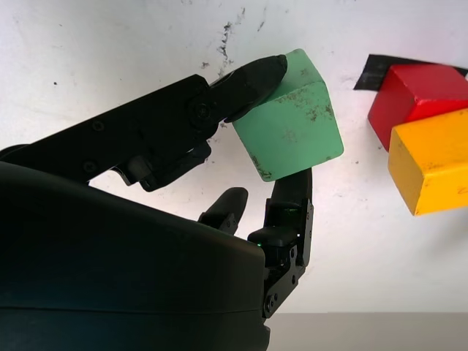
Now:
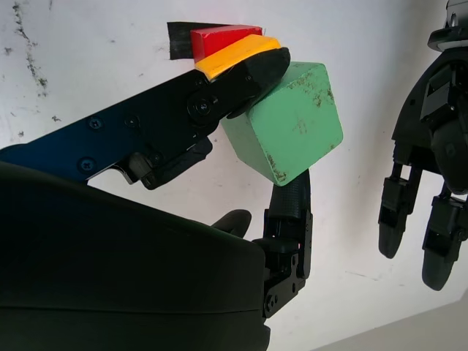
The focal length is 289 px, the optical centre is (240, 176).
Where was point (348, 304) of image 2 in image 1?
[398, 294]
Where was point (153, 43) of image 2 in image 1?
[344, 72]
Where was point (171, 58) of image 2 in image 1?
[355, 88]
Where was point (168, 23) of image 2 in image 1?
[370, 55]
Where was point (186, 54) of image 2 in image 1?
[372, 86]
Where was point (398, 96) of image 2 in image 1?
out of view
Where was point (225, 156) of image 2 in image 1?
[358, 176]
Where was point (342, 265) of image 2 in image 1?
[412, 269]
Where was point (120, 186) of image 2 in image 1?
[254, 183]
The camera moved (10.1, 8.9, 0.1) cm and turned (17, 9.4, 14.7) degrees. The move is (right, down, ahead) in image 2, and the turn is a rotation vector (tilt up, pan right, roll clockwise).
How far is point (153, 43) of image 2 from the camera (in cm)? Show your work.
Same point in image 1: (344, 72)
Lens distortion: small
Without the rotation = (344, 72) rotated by (-17, -9.4, -14.7) degrees = (272, 149)
Disparity in x = 272 - 153 = 119 px
Pixels from centre = 272 - 240 = 32 px
Depth = (focal length * move right - pixels from centre * move ahead) / disparity = (289 * 10.1 - 32 * 0.1) / 119 = (2918.9 - 3.2) / 119 = 2915.7 / 119 = 24.5 cm
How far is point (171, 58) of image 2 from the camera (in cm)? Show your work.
Same point in image 1: (355, 88)
Lens distortion: small
Without the rotation = (355, 88) rotated by (-17, -9.4, -14.7) degrees = (286, 160)
Disparity in x = 286 - 171 = 115 px
Pixels from centre = 286 - 240 = 46 px
Depth = (focal length * move right - pixels from centre * move ahead) / disparity = (289 * 10.1 - 46 * 0.1) / 115 = (2918.9 - 4.6) / 115 = 2914.3 / 115 = 25.3 cm
